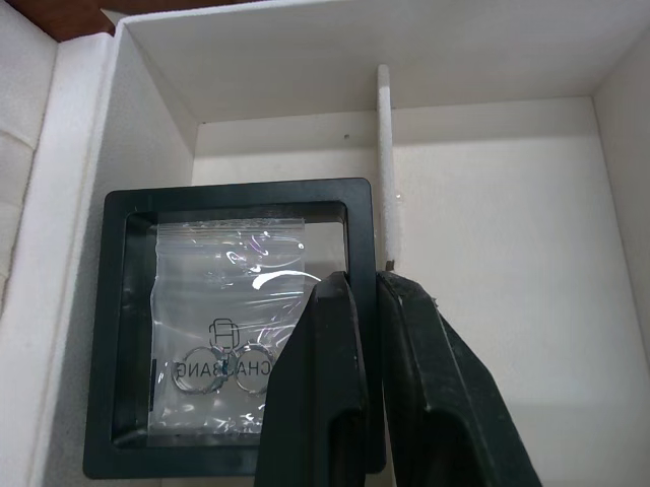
The estimated depth of the black display case @ (223, 325) from the camera is ten centimetres.
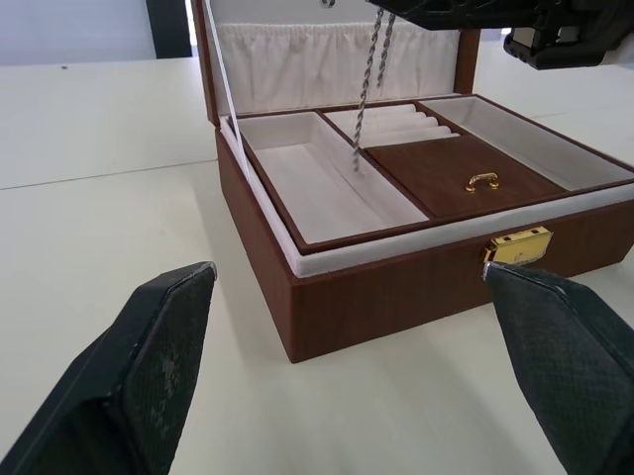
The estimated depth of the tray @ (446, 172) from the camera is twenty-one centimetres.
